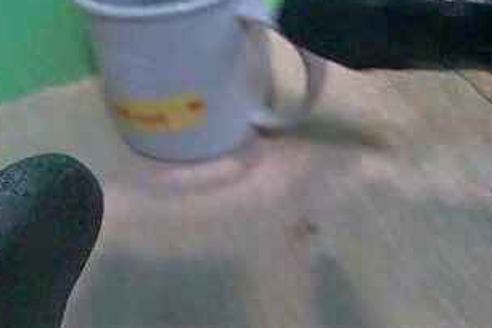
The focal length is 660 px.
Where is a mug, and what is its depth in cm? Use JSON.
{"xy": [203, 87], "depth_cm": 27.8}
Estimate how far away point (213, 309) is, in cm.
24.6
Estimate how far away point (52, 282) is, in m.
0.084
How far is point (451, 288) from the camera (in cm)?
23.9
